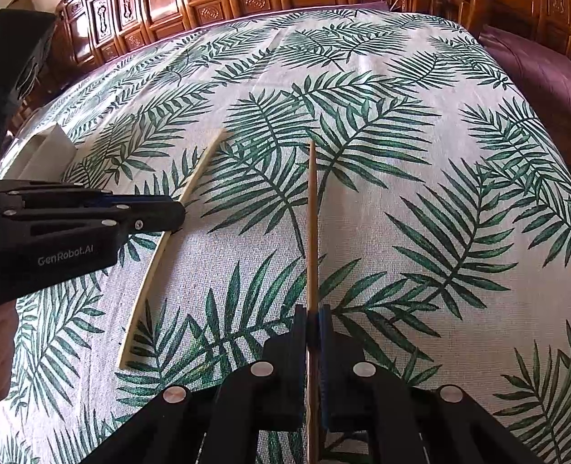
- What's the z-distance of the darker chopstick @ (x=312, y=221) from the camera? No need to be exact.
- Somewhere near 6 inches.
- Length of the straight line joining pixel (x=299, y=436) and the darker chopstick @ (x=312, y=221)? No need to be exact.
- 4 inches or so.
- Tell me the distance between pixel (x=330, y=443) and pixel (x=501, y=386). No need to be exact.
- Around 3 inches, point to point.
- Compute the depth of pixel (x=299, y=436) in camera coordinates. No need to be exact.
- Its depth is about 4 inches.
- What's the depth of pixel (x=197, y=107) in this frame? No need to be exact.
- Its depth is about 10 inches.
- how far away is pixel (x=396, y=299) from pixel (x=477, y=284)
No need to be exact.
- It comes to 2 inches.
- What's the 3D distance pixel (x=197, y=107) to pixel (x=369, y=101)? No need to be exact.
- Around 7 inches, point to point.
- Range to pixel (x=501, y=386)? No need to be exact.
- Its depth is about 3 inches.
